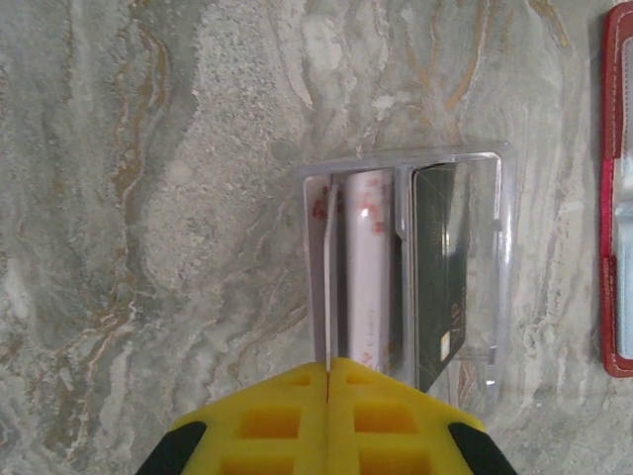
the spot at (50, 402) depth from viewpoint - 25.1 centimetres
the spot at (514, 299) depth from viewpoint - 18.4 centimetres
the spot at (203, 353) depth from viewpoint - 22.1 centimetres
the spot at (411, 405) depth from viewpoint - 6.9 centimetres
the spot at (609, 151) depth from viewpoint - 15.8 centimetres
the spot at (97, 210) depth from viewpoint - 21.0 centimetres
